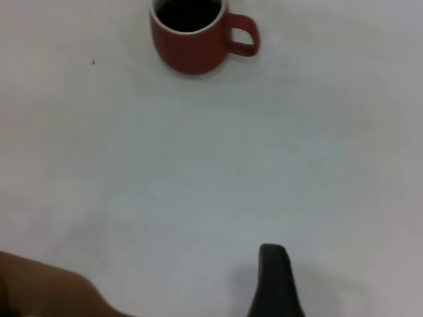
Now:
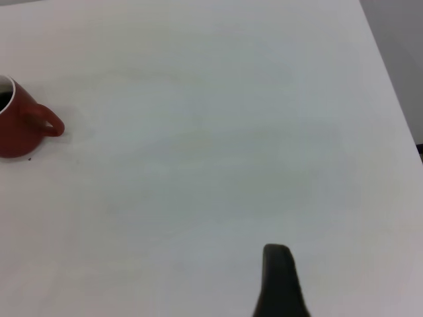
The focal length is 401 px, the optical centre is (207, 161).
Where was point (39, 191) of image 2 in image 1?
[99, 112]
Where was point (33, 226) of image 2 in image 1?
[84, 149]
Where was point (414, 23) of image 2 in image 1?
out of view
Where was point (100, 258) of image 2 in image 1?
[142, 209]
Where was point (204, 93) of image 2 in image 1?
[309, 57]
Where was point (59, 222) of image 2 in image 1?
[111, 155]
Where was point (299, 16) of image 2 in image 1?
out of view
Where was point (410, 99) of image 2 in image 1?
out of view
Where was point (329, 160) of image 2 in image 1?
[422, 190]
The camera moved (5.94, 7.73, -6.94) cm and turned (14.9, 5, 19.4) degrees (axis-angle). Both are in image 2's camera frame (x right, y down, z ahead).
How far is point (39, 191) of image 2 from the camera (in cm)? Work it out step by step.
In image 1: (99, 112)
Lens distortion: small
Without the rotation = (99, 112) rotated by (-14.9, -5, -19.4) degrees = (66, 262)
Shift in y = 262 - 191 = 71 px
Pixels from centre = 262 - 161 = 101 px
Depth = (focal length · move down - pixels from centre · move ahead) / shift = (401 · 7.73 - 101 · (-6.94)) / 71 = (3099.73 - (-700.94)) / 71 = 3800.67 / 71 = 53.5 cm
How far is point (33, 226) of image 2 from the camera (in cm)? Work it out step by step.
In image 1: (84, 149)
Lens distortion: small
Without the rotation = (84, 149) rotated by (-14.9, -5, -19.4) degrees = (61, 306)
Shift in y = 306 - 226 = 80 px
Pixels from centre = 306 - 161 = 145 px
Depth = (focal length · move down - pixels from centre · move ahead) / shift = (401 · 7.73 - 145 · (-6.94)) / 80 = (3099.73 - (-1006.3)) / 80 = 4106.03 / 80 = 51.3 cm
